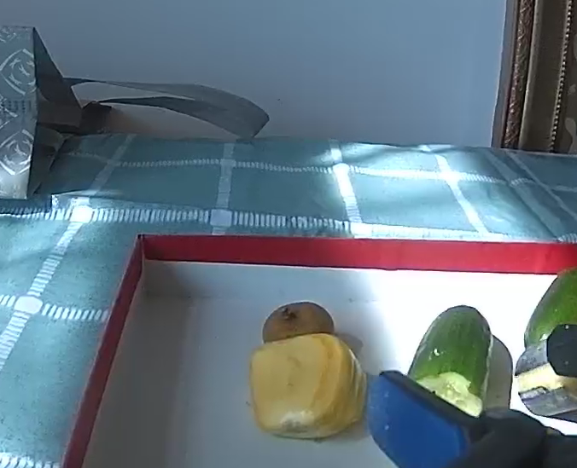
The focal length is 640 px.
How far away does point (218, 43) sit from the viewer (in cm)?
65.9

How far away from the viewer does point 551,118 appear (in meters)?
0.63

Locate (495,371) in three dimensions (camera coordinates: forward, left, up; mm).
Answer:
(279, -97, -62)

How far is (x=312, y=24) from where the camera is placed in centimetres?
65.7

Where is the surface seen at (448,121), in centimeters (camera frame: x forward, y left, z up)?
(71.0, -18.7, 12.7)

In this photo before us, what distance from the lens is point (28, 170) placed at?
0.39m

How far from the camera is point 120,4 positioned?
63.3cm

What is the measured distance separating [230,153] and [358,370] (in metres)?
0.30

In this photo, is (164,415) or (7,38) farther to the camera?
(7,38)

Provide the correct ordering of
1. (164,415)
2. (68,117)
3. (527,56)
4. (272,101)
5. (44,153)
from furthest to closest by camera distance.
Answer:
(272,101) → (527,56) → (68,117) → (44,153) → (164,415)

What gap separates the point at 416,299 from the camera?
0.32 metres

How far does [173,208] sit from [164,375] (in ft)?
0.55

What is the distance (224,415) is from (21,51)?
0.873 feet

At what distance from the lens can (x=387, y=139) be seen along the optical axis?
717 millimetres

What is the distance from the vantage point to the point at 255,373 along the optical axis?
248mm

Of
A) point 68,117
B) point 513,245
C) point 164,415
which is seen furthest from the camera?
point 68,117

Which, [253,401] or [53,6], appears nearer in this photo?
[253,401]

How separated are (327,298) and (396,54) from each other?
43.7 centimetres

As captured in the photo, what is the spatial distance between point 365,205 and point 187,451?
0.831ft

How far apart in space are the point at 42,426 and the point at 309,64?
53.0 centimetres

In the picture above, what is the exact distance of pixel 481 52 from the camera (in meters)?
0.68

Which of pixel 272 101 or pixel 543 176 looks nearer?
pixel 543 176

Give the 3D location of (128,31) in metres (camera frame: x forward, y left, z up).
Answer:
(0.647, 0.168, 0.220)
